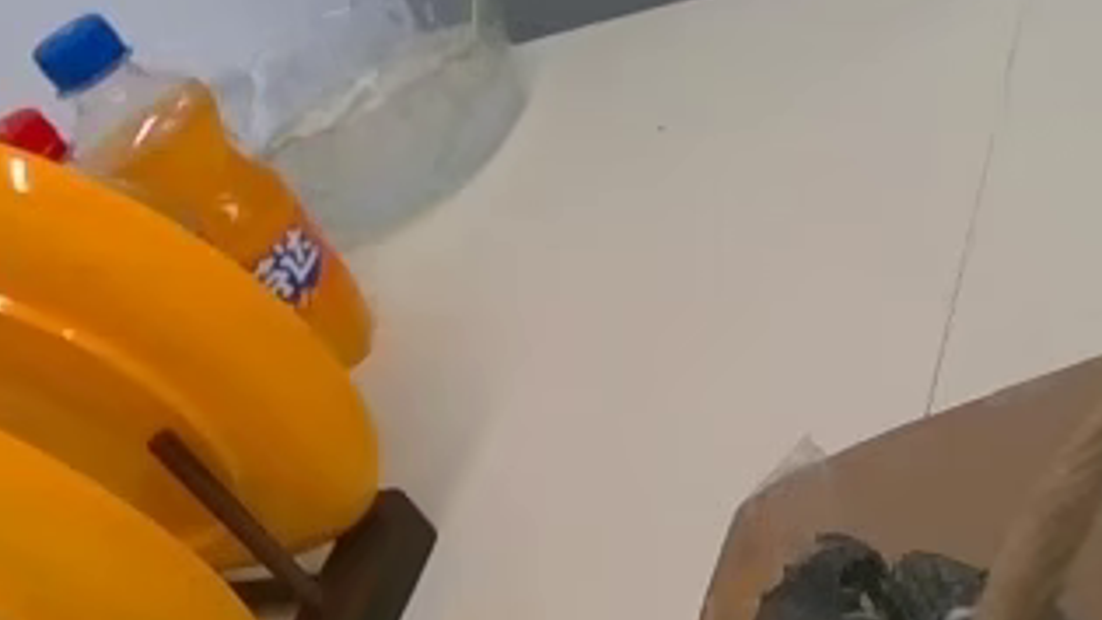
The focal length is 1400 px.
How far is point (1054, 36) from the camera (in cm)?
52.3
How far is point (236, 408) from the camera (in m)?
0.380
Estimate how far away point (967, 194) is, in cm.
47.2
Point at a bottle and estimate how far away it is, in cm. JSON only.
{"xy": [145, 127], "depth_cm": 50.8}
